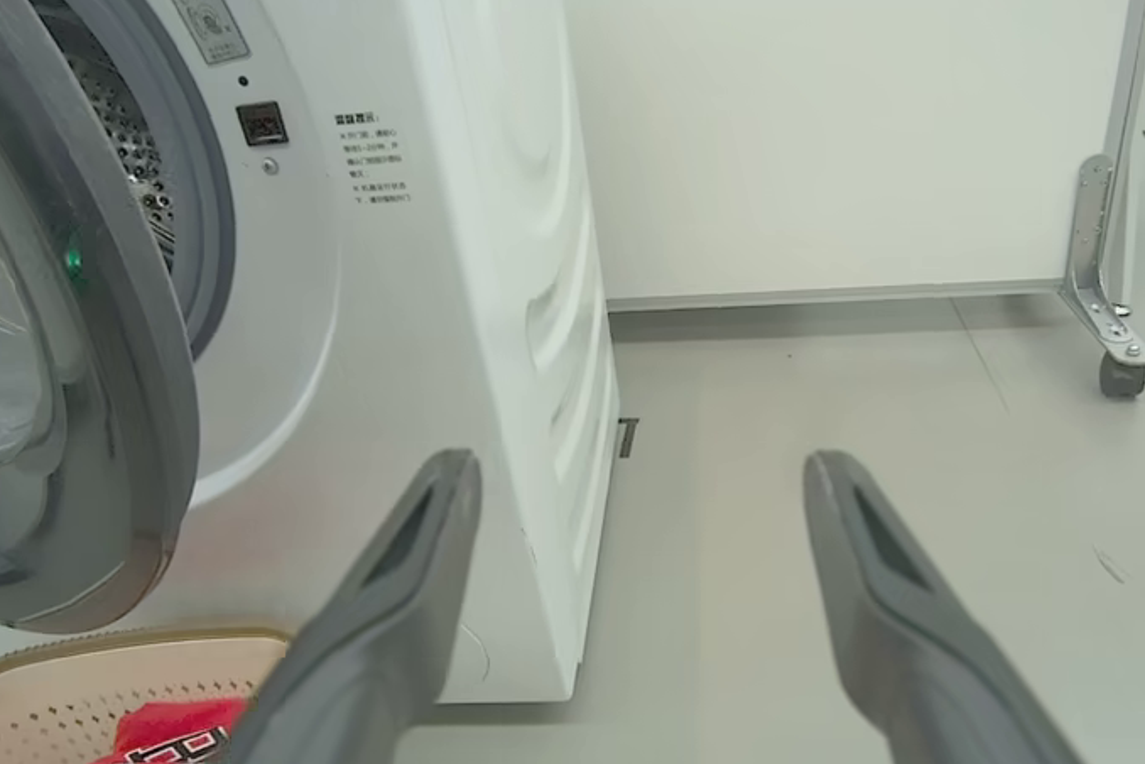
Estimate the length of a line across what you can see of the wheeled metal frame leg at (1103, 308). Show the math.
Physical size ≈ 27.0 cm
Edge pixels: (1077, 180), (1122, 396)
Size in pixels = sqrt((1122 - 1077)^2 + (396 - 180)^2) = 221 px
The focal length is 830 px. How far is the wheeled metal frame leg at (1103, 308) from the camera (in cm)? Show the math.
Depth = focal length * physical size / size in pixels = 830 * 27.0 / 221 = 101.4 cm
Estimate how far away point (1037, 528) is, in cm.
79.1
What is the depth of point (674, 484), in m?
0.944
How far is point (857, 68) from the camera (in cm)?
94.2
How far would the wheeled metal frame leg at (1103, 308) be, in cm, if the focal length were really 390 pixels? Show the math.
Depth = focal length * physical size / size in pixels = 390 * 27.0 / 221 = 47.6 cm
